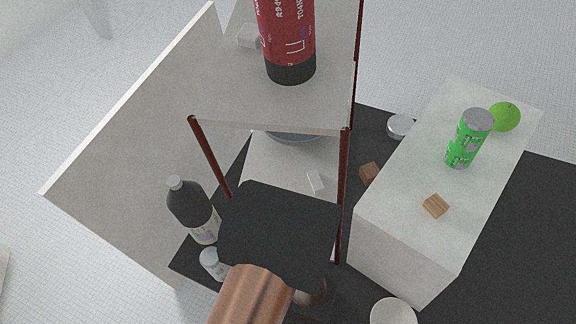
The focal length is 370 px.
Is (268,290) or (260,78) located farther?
(260,78)

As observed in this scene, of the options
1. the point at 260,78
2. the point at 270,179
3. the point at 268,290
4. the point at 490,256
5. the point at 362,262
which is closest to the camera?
the point at 268,290

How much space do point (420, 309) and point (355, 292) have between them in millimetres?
156

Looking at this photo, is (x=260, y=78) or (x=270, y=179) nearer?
(x=260, y=78)

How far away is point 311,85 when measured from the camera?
541mm

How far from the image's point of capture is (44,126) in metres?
2.20

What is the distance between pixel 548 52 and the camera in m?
2.16

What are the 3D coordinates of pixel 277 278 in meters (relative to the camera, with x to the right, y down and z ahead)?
(-0.011, 0.117, 0.374)

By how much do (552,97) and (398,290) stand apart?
5.644ft

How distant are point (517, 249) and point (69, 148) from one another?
216.9 cm

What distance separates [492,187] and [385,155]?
443mm

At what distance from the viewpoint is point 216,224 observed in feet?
3.12

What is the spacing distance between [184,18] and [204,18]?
1649 millimetres

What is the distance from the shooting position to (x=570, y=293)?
0.89 metres

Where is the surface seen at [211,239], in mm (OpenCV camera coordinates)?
(-200, 205, 975)

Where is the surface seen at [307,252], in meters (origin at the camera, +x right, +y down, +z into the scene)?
(0.018, 0.087, 0.354)

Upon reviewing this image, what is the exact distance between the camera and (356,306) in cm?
91.2

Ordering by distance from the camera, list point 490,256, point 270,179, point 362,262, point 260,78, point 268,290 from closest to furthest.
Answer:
point 268,290, point 260,78, point 270,179, point 362,262, point 490,256

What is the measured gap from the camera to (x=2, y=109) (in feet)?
7.58

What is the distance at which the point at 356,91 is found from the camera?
2.13 metres

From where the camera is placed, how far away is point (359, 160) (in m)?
1.14

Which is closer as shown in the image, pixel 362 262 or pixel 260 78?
pixel 260 78

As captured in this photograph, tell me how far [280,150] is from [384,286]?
430 mm
